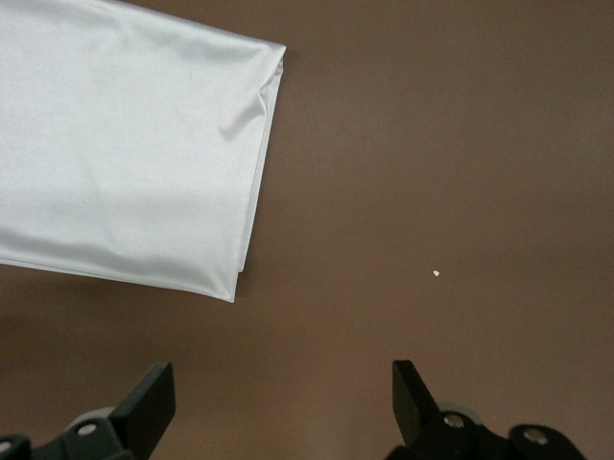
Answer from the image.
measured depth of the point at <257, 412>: 22.6 inches
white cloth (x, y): <125, 145>
